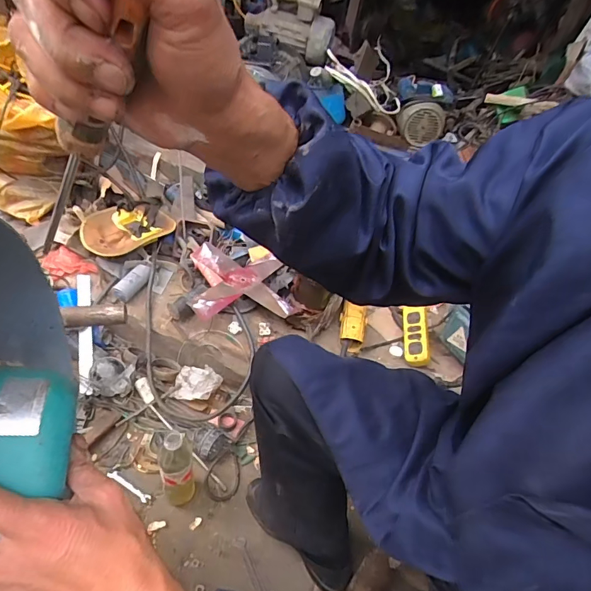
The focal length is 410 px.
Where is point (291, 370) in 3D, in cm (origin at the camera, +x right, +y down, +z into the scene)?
(-0.6, 10.3, 57.1)

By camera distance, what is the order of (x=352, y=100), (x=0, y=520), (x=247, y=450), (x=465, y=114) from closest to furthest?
(x=0, y=520) < (x=247, y=450) < (x=352, y=100) < (x=465, y=114)

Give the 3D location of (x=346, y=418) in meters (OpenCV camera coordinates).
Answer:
(0.068, 0.162, 0.546)

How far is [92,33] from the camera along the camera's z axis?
172 millimetres

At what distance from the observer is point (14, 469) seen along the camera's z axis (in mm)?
282

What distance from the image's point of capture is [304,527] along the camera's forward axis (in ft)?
2.39

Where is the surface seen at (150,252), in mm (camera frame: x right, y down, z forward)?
(-425, -125, 1213)

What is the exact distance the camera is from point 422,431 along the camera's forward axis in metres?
0.56

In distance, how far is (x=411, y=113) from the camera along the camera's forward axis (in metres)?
1.52

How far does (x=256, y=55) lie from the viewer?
61.62 inches

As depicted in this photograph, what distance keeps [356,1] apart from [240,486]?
7.274 ft

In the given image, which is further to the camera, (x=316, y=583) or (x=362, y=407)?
(x=316, y=583)

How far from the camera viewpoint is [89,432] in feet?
3.21

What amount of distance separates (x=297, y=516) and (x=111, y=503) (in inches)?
19.52

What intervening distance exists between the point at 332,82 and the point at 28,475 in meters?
1.69

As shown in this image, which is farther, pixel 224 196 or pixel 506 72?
pixel 506 72

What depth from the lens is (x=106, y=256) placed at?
1111 millimetres

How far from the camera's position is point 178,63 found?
183 millimetres

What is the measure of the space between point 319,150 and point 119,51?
0.13m

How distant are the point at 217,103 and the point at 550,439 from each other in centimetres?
26.8

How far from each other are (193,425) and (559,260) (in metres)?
0.93

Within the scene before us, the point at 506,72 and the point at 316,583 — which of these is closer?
the point at 316,583

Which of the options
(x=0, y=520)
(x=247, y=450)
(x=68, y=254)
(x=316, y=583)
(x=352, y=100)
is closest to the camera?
(x=0, y=520)
